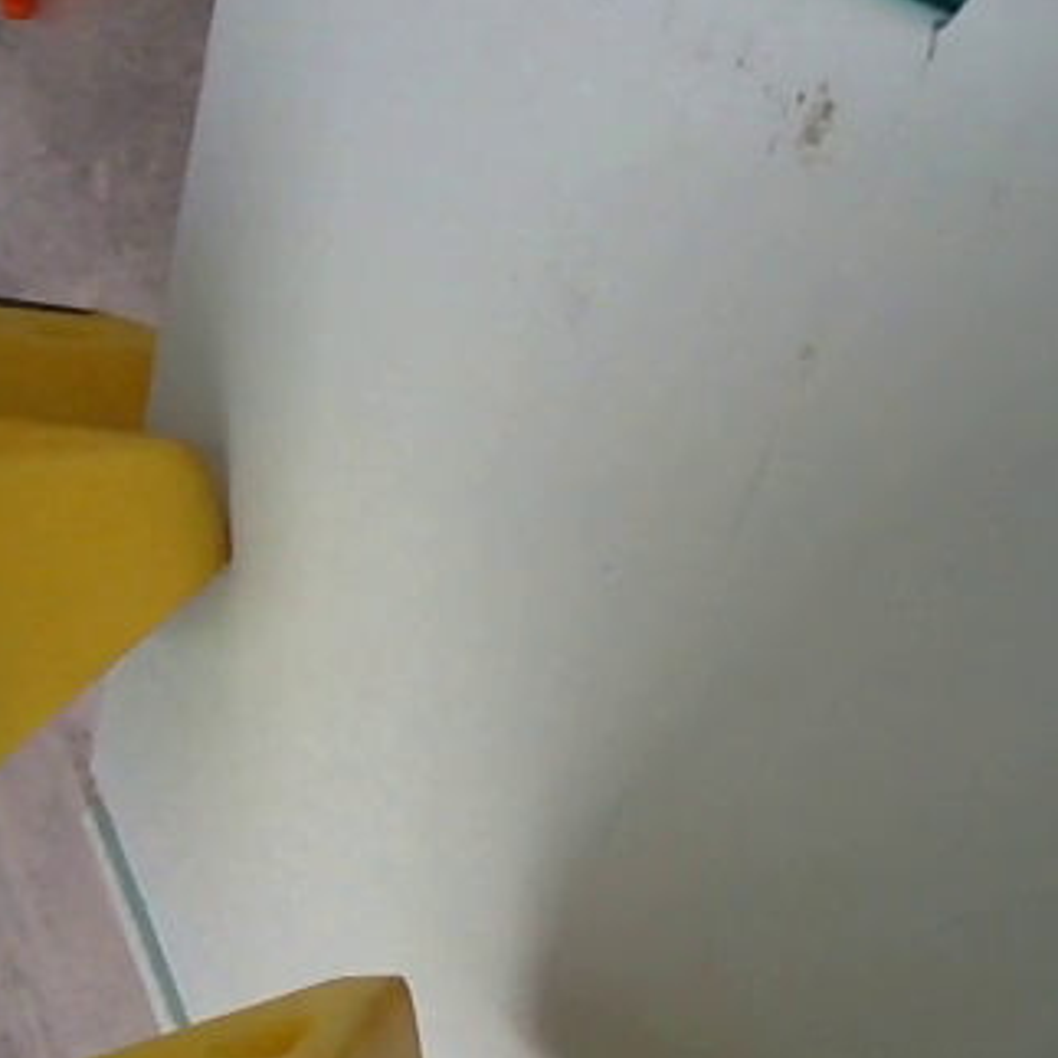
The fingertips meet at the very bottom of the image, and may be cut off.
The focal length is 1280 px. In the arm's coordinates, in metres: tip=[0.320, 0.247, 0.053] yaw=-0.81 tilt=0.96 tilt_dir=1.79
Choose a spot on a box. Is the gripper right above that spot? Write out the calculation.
Box: pixel (1030, 479)
Going straight down, the gripper lands at: (719, 1029)
Error right in the image ≈ 0.033 m
Error up in the image ≈ 0.038 m
Image right, in the arm's axes = (cos(yaw), sin(yaw)) = (cos(-0.81), sin(-0.81)) = (0.689, -0.724)
Image up, in the arm's axes = (-sin(yaw), cos(yaw)) = (0.724, 0.689)
Move = error right * image right + error up * image up = 0.033 * (0.689, -0.724) + 0.038 * (0.724, 0.689) = (0.050, 0.002) m
Goal = tip + move = (0.320, 0.247) + (0.050, 0.002) = (0.370, 0.249) m
Distance to move = sqrt(0.050^2 + 0.002^2) = 0.050 m
Lined up (within 0.02 m)? 0.050 >= 0.02, so no
